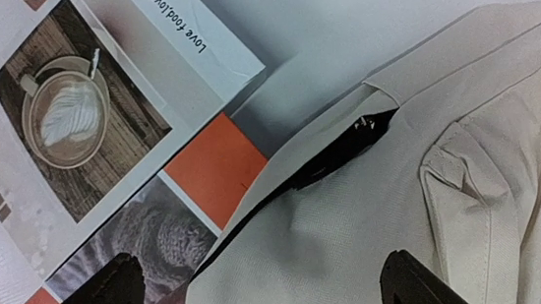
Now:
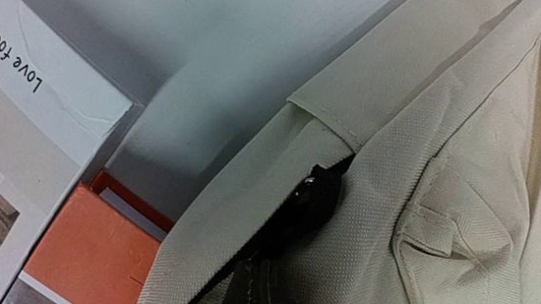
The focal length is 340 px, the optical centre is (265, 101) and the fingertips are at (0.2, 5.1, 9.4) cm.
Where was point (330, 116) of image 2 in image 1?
[388, 87]
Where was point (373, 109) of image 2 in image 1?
[416, 86]
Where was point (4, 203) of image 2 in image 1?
[162, 121]
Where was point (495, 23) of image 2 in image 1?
[512, 39]
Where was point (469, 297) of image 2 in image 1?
[476, 226]
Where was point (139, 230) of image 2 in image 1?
[256, 150]
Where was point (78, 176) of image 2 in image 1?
[221, 108]
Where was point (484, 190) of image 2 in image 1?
[492, 153]
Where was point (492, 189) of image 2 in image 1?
[499, 154]
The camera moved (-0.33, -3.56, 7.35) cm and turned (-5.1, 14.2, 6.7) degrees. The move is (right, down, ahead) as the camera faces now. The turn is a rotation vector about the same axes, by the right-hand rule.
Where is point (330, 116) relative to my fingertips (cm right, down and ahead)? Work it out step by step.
In image 1: (388, 87)
Lens distortion: small
Corrected for the turn = (388, 87) rotated by (5.1, -14.2, -6.7) degrees = (296, 49)
Disparity in y = 49 - 116 = -67 px
Pixels from centre = 49 - 101 = -52 px
Depth = (focal length * move down - pixels from centre * move ahead) / disparity = (340 * (-3.56) - (-52) * 7.35) / (-67) = (-1210.4 - (-382.2)) / (-67) = -828.2 / (-67) = 12.4 cm
Right of the camera = (x - centre x) * depth / focal length = (330 - 265) * 12.4 / 340 = 2.4 cm
Down from the camera = (y - centre y) * depth / focal length = (116 - 101) * 12.4 / 340 = 0.5 cm
From the fingertips = (right, down, depth) - fingertips = (2.4, 0.5, 12.4) - (0.2, 5.1, 9.4) = (2.2, -4.6, 3.0) cm
Would the fingertips close on that exact spot? no
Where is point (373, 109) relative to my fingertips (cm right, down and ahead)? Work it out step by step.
In image 1: (416, 86)
Lens distortion: large, but it mostly cancels out here
Corrected for the turn = (416, 86) rotated by (5.1, -14.2, -6.7) degrees = (320, 46)
Disparity in y = 46 - 109 = -63 px
Pixels from centre = 46 - 101 = -55 px
Depth = (focal length * move down - pixels from centre * move ahead) / disparity = (340 * (-3.56) - (-55) * 7.35) / (-63) = (-1210.4 - (-404.25)) / (-63) = -806.15 / (-63) = 12.8 cm
Right of the camera = (x - centre x) * depth / focal length = (373 - 265) * 12.8 / 340 = 4.1 cm
Down from the camera = (y - centre y) * depth / focal length = (109 - 101) * 12.8 / 340 = 0.3 cm
From the fingertips = (right, down, depth) - fingertips = (4.1, 0.3, 12.8) - (0.2, 5.1, 9.4) = (3.9, -4.8, 3.4) cm
Would the fingertips close on that exact spot? no
